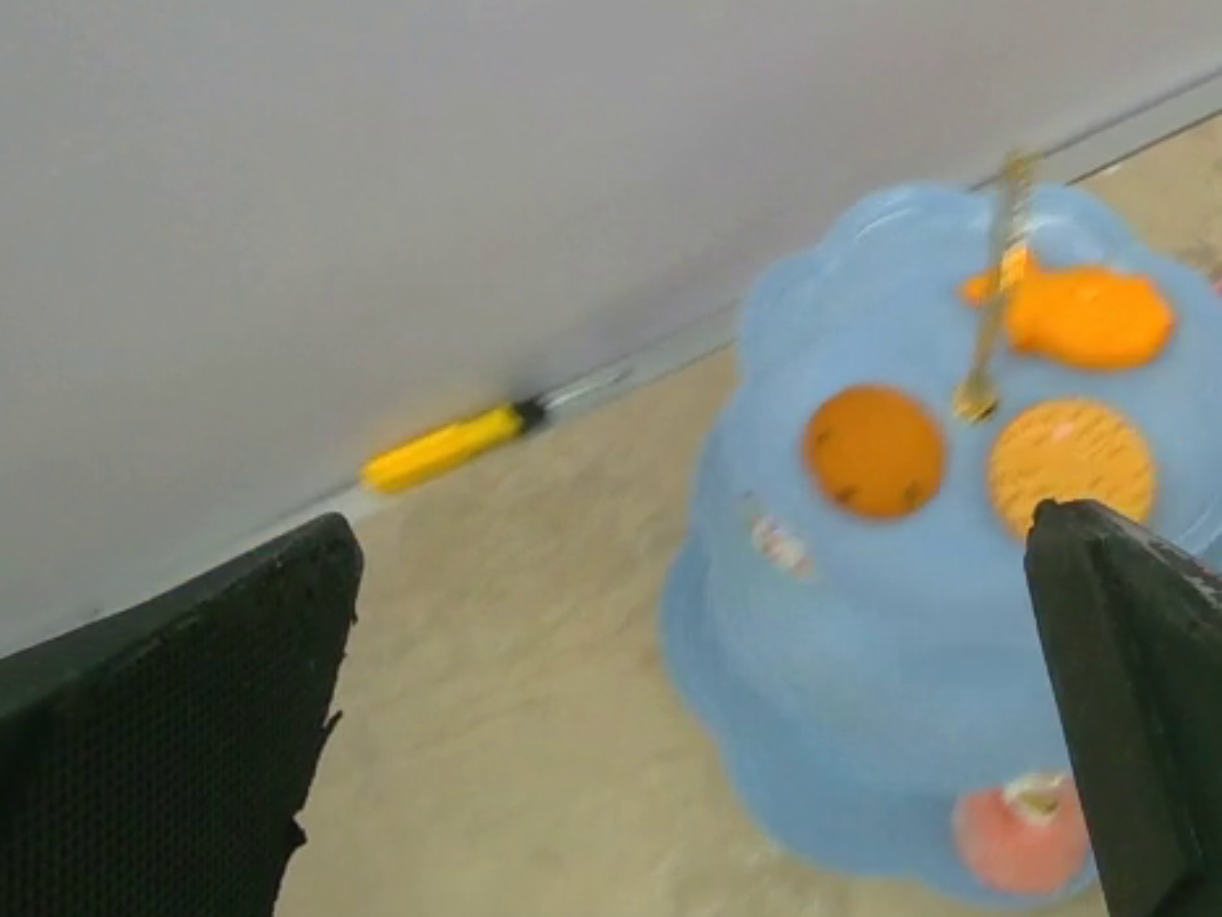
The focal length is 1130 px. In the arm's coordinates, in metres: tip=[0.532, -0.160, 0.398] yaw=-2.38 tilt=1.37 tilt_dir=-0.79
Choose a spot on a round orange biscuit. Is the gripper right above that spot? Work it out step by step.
Round orange biscuit: pixel (1071, 455)
Spot straight below the gripper: (832, 848)
Offset right in the picture ≈ 0.079 m
Offset up in the picture ≈ 0.080 m
Picture right, in the arm's axes = (cos(yaw), sin(yaw)) = (cos(-2.38), sin(-2.38)) = (-0.724, -0.690)
Picture up, in the arm's axes = (-sin(yaw), cos(yaw)) = (0.690, -0.724)
Move = offset right × picture right + offset up × picture up = 0.079 × (-0.724, -0.690) + 0.080 × (0.690, -0.724) = (-0.002, -0.112) m
New position = tip + move = (0.532, -0.160) + (-0.002, -0.112) = (0.530, -0.272) m
Distance to move = √((-0.002)² + (-0.112)²) = 0.112 m
Lined up (within 0.02 m)? 0.112 ≥ 0.02, so no
